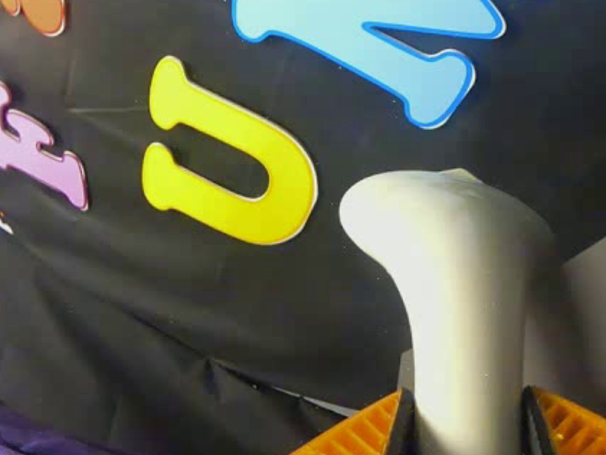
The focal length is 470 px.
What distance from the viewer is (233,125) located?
59.8 cm

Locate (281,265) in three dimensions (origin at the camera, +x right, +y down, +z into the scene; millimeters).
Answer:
(-38, 72, 791)

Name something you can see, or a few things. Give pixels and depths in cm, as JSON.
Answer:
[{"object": "steamer handle", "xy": [458, 349], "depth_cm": 13.3}]

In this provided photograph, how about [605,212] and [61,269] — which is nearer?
[605,212]

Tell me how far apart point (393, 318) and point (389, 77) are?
505 mm

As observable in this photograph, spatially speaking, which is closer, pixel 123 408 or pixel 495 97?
pixel 495 97

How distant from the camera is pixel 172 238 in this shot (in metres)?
0.855

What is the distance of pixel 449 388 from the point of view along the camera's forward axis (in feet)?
0.417

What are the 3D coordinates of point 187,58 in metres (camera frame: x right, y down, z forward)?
(-0.157, -0.231, 0.547)

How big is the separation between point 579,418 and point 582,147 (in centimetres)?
41.5

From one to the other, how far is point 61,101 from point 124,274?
45.5 centimetres

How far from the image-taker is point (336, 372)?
39.13 inches

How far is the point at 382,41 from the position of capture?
1.400 feet

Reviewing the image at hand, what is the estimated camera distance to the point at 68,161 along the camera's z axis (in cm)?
82.1

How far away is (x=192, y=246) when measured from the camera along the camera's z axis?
0.848 meters

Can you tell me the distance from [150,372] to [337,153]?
852mm

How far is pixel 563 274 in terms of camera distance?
208mm

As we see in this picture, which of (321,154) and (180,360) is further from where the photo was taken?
(180,360)
